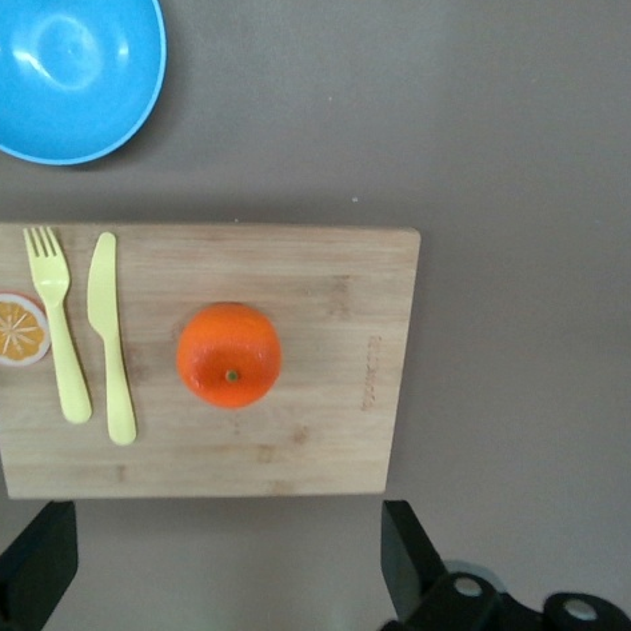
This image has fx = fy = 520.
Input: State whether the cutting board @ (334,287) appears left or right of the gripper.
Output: right
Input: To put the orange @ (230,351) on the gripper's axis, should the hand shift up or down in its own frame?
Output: up
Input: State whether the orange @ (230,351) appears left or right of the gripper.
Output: left
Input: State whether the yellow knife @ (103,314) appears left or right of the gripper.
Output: left
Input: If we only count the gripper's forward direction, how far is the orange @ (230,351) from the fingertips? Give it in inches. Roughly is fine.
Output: 7 in
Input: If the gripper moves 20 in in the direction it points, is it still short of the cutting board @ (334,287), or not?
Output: no
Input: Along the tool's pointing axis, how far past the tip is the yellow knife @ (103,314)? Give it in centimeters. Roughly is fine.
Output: 23 cm
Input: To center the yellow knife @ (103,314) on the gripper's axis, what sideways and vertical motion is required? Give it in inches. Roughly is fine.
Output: 4 in left, 2 in up
